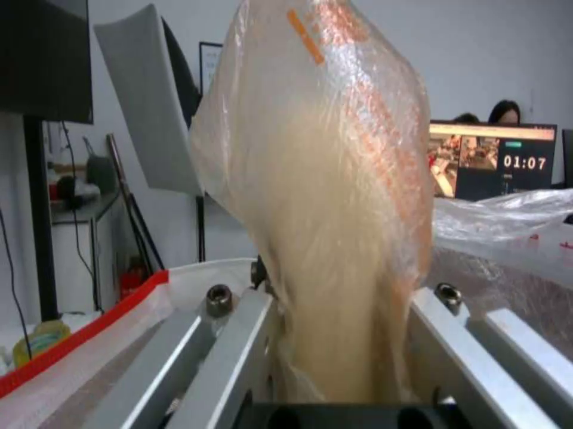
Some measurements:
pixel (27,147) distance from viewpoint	1.02 m.
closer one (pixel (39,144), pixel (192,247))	Pixel (39,144).
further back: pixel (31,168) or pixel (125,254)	Pixel (125,254).
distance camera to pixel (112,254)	2.18 m.
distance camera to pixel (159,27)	1.22 m.
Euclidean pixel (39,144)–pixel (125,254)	1.83 m.
